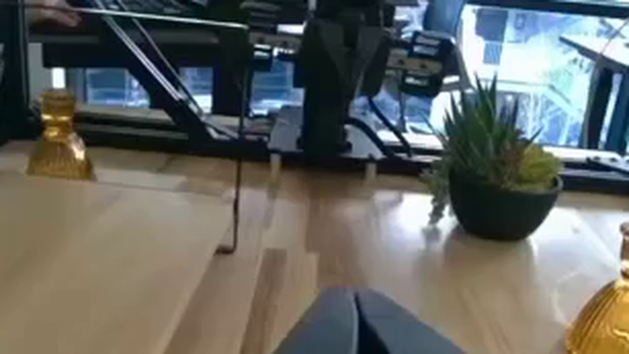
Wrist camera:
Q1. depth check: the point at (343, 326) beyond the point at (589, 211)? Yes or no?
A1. No

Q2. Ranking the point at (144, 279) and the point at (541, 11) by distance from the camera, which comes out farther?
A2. point at (541, 11)

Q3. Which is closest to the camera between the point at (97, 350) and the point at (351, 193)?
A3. point at (97, 350)

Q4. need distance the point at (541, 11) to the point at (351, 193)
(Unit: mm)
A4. 3360

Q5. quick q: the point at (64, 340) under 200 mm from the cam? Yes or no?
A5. No

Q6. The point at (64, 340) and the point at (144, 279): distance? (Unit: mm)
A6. 75

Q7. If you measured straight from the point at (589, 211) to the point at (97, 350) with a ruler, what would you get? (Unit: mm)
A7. 551

